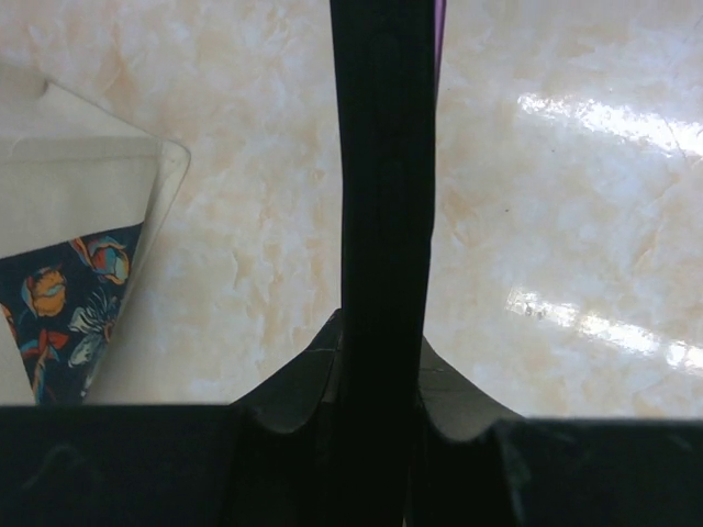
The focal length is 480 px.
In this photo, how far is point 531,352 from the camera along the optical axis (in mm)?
287

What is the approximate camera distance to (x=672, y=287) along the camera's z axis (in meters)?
0.264

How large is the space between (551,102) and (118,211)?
0.910 ft

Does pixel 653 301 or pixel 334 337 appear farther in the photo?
pixel 653 301

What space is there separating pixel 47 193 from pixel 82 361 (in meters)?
0.094

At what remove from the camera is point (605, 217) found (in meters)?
0.274

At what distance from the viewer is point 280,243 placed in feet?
1.086

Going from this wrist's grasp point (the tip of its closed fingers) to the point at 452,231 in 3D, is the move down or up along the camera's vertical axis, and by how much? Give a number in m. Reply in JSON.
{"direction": "up", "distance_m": 0.040}

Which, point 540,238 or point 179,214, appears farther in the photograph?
point 179,214

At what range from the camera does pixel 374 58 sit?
56mm

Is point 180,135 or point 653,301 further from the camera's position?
point 180,135

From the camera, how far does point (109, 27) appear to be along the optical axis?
1.206ft

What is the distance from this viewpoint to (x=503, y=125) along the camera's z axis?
28.9 centimetres

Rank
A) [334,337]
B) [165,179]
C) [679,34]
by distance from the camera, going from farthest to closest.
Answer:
[165,179] > [679,34] > [334,337]

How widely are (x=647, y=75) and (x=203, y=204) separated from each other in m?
0.298

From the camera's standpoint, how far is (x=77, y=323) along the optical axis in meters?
0.270

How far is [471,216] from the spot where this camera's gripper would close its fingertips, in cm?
16.9

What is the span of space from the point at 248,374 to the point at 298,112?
186mm

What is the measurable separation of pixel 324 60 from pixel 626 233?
0.221 m

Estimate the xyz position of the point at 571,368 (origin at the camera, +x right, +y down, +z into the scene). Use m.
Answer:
(0.133, 0.063, 0.281)

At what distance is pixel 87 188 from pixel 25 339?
0.312 ft

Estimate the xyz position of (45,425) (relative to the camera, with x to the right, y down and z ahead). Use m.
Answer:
(-0.022, 0.012, 0.034)

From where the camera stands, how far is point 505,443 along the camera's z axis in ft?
0.132

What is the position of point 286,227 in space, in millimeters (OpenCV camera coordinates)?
(-45, -25, 330)

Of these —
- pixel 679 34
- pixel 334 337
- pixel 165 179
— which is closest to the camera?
pixel 334 337

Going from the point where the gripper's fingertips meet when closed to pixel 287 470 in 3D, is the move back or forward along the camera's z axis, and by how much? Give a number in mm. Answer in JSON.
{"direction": "back", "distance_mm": 90}

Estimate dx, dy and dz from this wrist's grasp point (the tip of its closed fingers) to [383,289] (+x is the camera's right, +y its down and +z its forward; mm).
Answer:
(-2, -16, -84)
